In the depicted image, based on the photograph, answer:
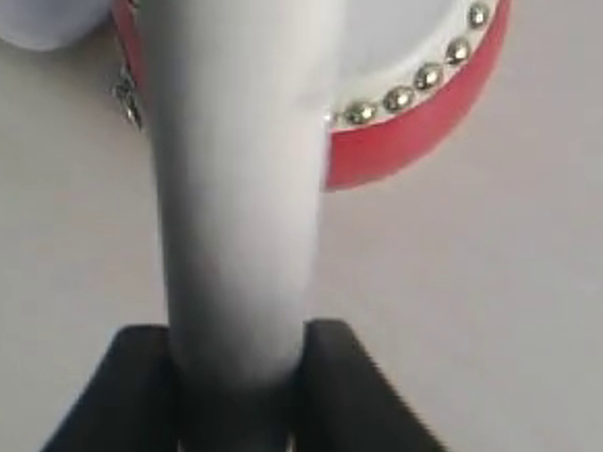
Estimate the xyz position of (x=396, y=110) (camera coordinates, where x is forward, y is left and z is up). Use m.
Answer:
(0.311, -0.029, 0.035)

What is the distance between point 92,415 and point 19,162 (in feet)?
1.078

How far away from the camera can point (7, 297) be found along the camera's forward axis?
0.398 meters

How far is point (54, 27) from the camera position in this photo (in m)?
0.412

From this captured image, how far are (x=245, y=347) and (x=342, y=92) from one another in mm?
208

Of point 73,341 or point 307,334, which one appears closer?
point 307,334

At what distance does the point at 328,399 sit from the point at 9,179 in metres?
0.332

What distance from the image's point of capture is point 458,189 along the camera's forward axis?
1.341 feet

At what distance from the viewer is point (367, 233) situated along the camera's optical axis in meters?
0.405

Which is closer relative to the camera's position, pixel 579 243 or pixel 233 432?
pixel 233 432

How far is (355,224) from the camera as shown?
0.406 m

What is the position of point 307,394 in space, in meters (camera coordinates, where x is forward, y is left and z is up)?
(0.102, 0.000, -0.016)

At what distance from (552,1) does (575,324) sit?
13.0cm

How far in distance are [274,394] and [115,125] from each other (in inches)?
12.34

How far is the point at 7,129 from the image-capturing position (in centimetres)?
40.9

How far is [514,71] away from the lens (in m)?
0.417

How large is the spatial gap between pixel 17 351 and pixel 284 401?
11.91 inches

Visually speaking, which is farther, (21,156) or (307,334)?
(21,156)

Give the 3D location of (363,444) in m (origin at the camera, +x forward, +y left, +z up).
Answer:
(0.091, -0.005, -0.019)

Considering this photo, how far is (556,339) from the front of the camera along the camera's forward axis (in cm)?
40.1

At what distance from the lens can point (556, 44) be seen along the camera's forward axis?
16.52 inches
